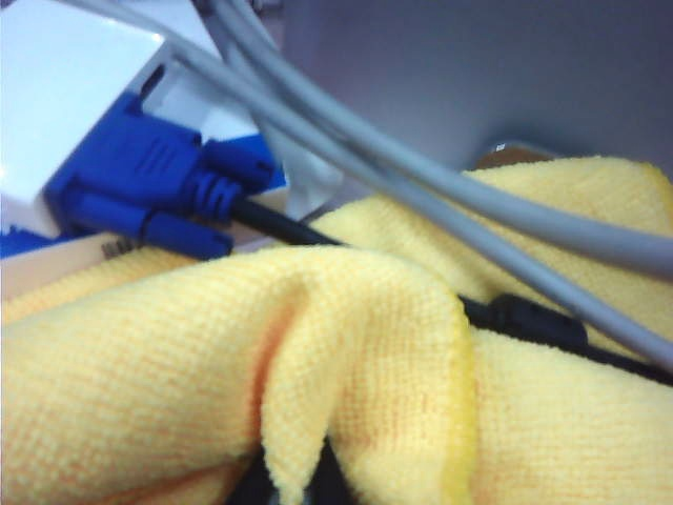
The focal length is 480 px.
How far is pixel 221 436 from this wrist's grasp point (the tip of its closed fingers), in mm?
21

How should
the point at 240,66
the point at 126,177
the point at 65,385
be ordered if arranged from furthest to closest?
the point at 240,66
the point at 126,177
the point at 65,385

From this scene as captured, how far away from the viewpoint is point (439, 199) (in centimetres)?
11.5

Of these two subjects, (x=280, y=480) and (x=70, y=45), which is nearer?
(x=280, y=480)

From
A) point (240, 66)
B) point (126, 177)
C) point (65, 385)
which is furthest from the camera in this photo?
point (240, 66)

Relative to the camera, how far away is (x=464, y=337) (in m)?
0.088

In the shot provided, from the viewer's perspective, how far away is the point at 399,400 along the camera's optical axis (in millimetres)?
83

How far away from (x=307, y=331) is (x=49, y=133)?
6.6cm

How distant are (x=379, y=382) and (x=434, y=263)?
0.128 feet

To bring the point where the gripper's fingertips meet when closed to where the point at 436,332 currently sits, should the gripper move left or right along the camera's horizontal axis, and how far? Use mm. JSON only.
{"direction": "right", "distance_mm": 26}

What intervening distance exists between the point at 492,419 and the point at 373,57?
0.103m

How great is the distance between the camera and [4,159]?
0.092m

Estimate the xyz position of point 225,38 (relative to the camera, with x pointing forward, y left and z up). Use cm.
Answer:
(13.1, 3.2, 5.8)

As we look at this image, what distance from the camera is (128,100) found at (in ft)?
0.340

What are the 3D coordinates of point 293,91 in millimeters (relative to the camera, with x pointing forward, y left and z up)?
(123, 12, 41)

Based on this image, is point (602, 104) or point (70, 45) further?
point (602, 104)

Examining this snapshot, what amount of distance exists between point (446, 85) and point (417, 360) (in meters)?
0.089

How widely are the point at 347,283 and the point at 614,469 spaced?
58mm

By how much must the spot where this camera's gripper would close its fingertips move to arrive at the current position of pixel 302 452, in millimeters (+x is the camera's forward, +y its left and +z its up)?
(-20, -3, 5)

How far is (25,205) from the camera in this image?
91 millimetres

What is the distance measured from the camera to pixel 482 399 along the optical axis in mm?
90

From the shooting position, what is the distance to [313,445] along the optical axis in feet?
0.255

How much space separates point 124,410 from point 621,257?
0.311 feet

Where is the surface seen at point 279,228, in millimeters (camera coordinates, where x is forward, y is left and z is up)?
(104, 14, 5)

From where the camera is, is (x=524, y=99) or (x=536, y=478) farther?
(x=524, y=99)

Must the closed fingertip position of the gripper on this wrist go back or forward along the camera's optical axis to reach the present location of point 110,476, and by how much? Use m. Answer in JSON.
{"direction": "back", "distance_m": 0.024}

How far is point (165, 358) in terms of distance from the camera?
7.4 centimetres
